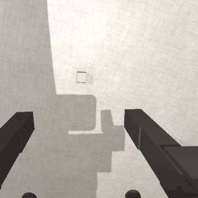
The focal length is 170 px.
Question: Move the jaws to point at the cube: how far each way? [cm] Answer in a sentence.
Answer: For a straight-on approach to the cube, shift the end effector 0.7 cm right and 0.9 cm up.

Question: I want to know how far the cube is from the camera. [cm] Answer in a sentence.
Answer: The estimated depth of the cube from the camera is 35.5 cm.

